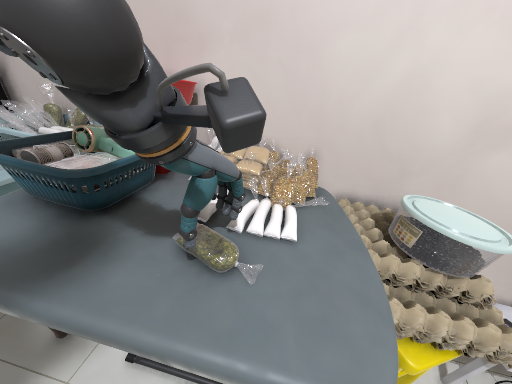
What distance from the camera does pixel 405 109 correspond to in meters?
0.519

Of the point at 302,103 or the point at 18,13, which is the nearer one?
the point at 18,13

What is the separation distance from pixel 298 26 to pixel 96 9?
0.564m

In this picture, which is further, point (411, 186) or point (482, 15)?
point (411, 186)

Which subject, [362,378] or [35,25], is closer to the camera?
[35,25]

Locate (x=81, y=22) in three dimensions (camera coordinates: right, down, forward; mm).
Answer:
(-80, -77, 82)

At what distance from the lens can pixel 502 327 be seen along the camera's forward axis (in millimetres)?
400

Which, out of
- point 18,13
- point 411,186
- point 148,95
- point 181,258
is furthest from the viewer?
point 411,186

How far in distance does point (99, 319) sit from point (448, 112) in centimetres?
86.1

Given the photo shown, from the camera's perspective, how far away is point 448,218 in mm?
407

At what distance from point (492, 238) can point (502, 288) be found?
712mm

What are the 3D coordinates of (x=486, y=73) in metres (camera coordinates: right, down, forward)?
(0.585, -0.301, 0.456)

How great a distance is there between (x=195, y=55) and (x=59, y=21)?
595 millimetres

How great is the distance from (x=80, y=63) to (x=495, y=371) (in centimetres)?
160.3

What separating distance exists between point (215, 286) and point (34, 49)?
0.879ft

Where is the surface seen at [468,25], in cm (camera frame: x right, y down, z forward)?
(50.2, -39.4, 42.4)

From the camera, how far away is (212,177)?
0.196 m

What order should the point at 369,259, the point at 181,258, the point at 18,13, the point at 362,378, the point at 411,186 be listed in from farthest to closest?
the point at 411,186 > the point at 369,259 > the point at 181,258 > the point at 362,378 > the point at 18,13

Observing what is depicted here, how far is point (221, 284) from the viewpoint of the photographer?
0.259 m

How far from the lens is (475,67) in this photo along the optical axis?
1.491ft

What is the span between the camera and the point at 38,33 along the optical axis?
78 mm

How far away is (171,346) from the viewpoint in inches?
7.56

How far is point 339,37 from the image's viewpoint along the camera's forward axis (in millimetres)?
475
